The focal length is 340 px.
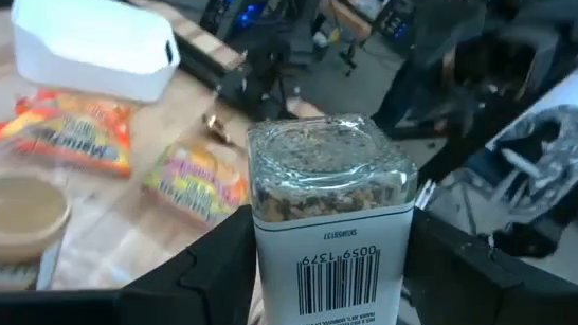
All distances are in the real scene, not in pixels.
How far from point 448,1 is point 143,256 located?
0.406 meters

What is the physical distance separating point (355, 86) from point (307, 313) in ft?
11.601

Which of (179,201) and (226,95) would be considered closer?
(179,201)

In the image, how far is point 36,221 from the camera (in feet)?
0.792

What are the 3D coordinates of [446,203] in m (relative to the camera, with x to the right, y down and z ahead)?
(1.212, 0.318, 2.593)

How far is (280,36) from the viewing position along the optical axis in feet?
1.910

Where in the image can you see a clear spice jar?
(330, 222)

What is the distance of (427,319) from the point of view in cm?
8.5

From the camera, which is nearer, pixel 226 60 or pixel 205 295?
pixel 205 295

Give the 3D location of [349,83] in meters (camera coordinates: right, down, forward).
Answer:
(0.619, -0.805, 3.457)

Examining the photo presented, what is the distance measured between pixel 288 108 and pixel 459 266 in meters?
0.662

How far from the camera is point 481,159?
229.3cm

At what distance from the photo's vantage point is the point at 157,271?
65mm

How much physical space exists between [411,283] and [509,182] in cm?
240.4

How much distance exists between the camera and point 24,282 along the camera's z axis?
0.273 metres

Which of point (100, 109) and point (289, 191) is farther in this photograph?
point (100, 109)

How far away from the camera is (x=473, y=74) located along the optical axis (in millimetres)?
355

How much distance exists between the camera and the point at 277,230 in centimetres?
8.3
